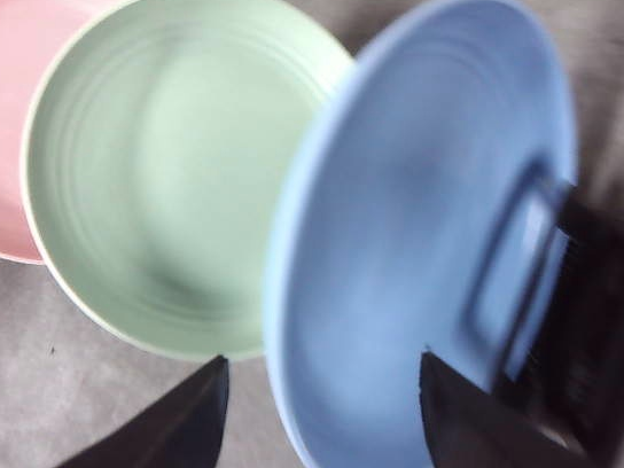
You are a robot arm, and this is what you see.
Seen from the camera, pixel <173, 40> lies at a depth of 0.282 metres.
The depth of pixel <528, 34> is 0.208 metres.
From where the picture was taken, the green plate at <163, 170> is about 0.299 metres away.
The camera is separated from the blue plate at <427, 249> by 0.238 metres.
